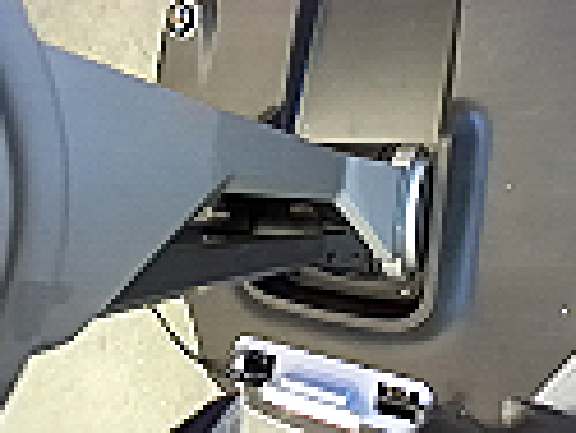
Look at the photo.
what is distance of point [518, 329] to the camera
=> Approximately 0.343 metres
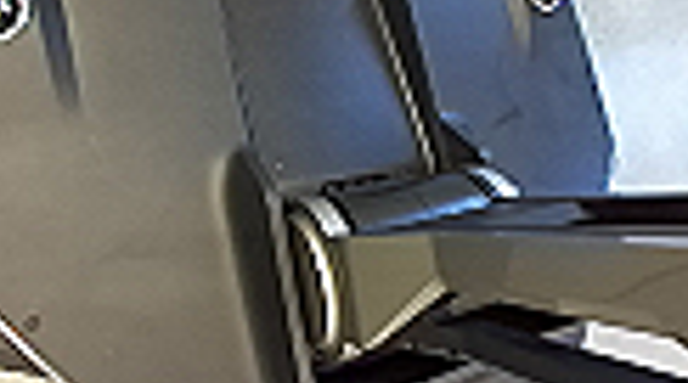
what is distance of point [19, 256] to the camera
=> Approximately 0.355 metres
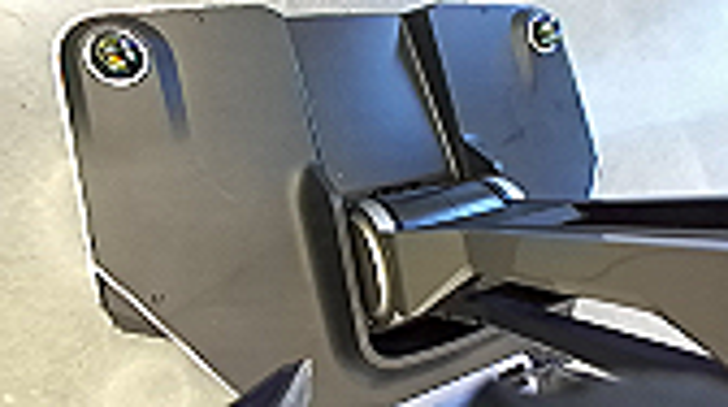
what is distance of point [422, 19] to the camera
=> Approximately 0.527 metres
